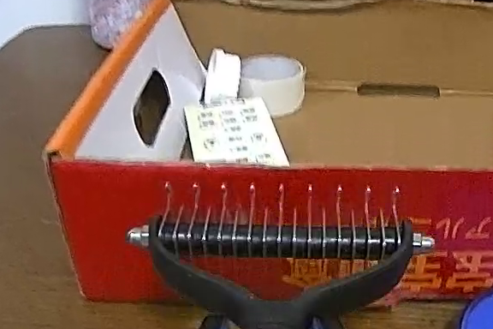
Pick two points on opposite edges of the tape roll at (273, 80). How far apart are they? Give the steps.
True size: about 4.2 cm
Edges: (240, 84), (304, 89)
Apparent size = sqrt((304 - 240)^2 + (89 - 84)^2) = 64 px
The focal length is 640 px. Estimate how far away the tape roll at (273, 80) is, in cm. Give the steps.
Depth = focal length * true size / apparent size = 640 * 4.2 / 64 = 42.0 cm
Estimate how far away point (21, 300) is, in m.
0.262
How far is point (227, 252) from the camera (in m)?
0.184
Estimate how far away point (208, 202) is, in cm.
22.8
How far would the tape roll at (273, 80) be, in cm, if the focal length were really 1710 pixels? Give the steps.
Depth = focal length * true size / apparent size = 1710 * 4.2 / 64 = 112.2 cm
